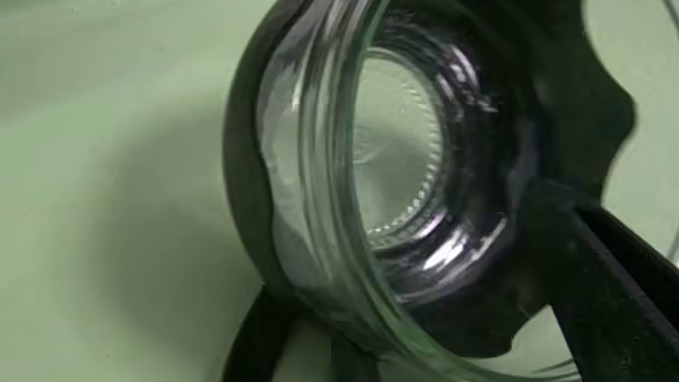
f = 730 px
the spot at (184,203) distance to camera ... 16.0 centimetres.
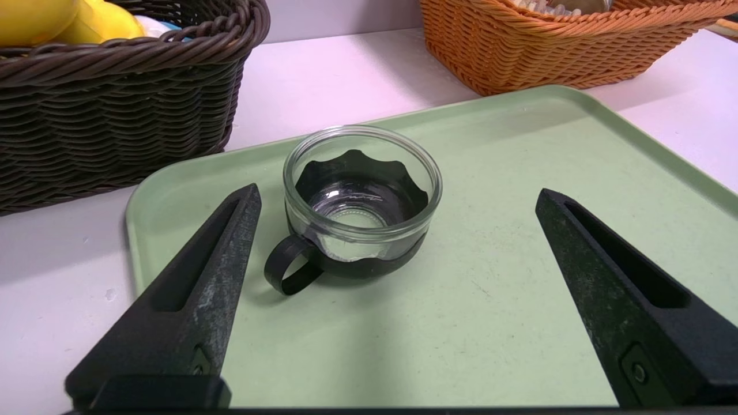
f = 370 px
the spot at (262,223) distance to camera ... 21.8 centimetres.
